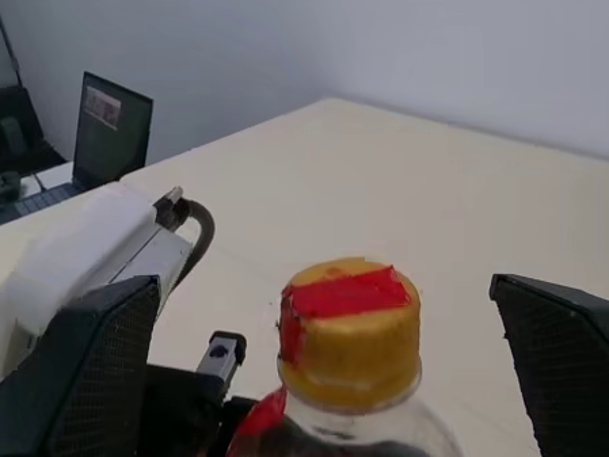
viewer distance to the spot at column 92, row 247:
11.5 centimetres
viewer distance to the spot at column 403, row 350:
9.9 centimetres
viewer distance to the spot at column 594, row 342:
7.4 centimetres
